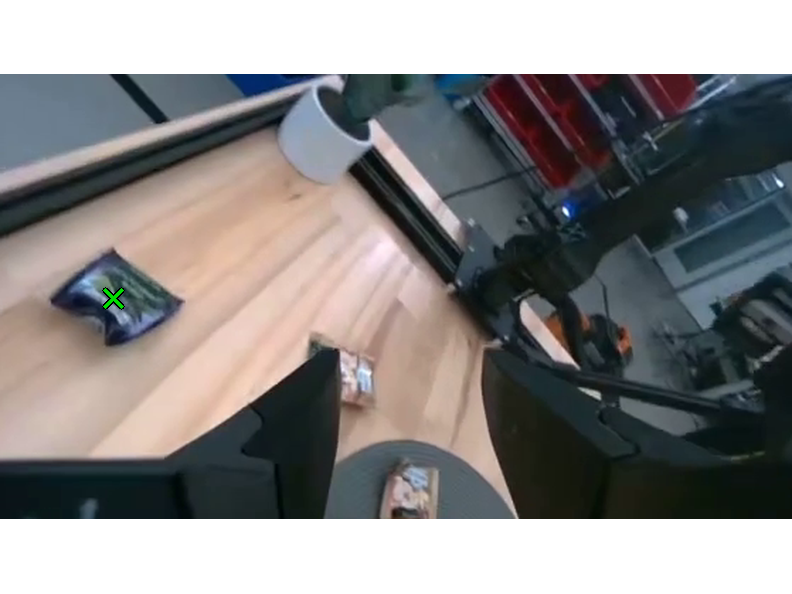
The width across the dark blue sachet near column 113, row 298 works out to 0.061 m.
